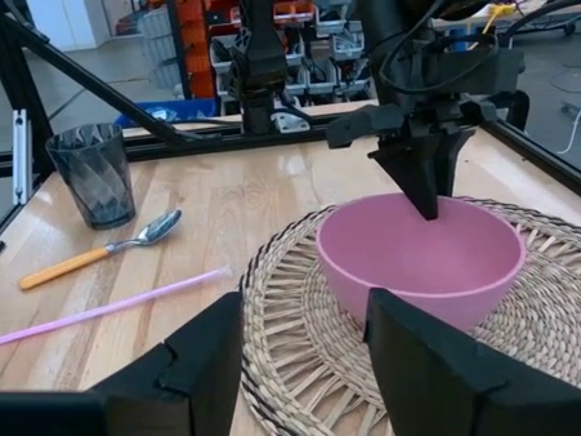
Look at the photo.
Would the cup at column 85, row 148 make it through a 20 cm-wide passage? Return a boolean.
true
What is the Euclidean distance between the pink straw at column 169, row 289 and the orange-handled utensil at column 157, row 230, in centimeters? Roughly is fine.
10 cm
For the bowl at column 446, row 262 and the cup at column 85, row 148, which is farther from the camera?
the cup
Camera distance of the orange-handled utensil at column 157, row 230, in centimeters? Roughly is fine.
49 cm
